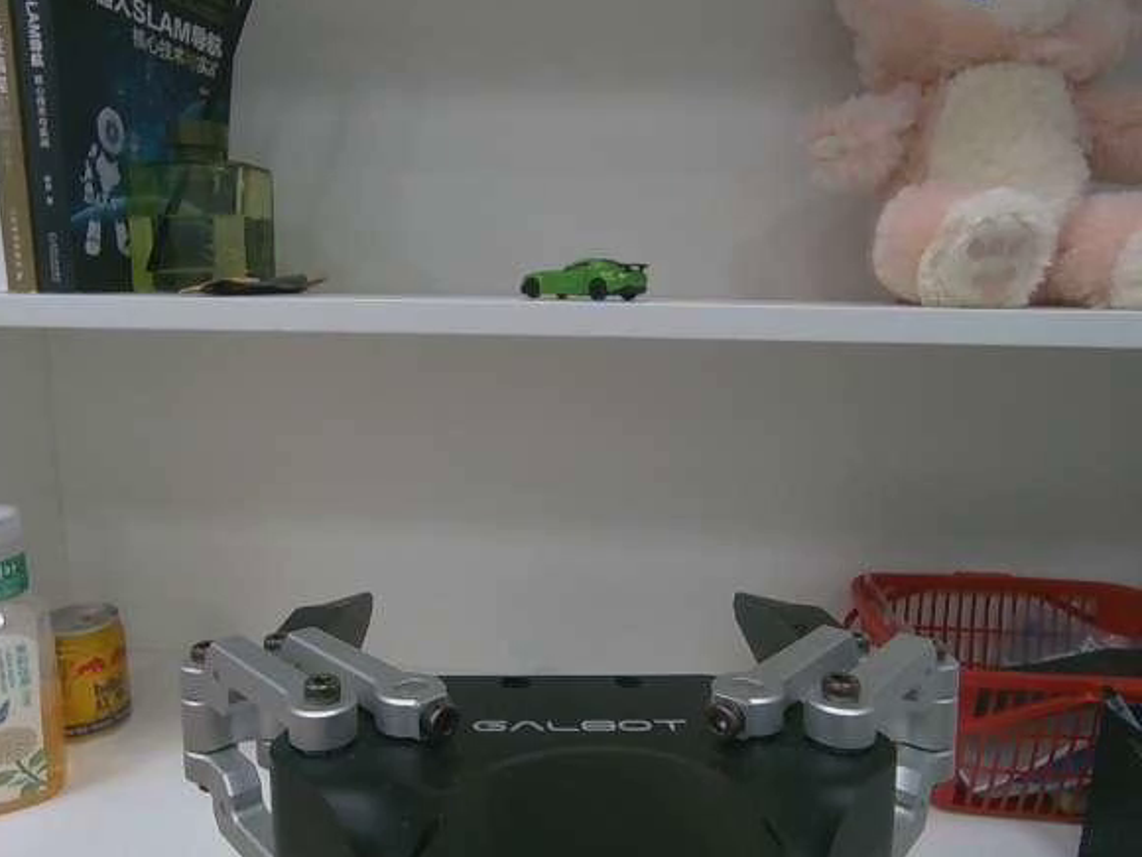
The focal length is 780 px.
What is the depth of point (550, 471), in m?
0.68
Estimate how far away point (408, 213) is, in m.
0.65
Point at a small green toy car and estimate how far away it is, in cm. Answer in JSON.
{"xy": [585, 278], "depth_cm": 46.3}
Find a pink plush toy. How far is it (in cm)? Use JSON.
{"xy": [985, 125], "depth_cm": 47.4}
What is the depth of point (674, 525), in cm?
67.5
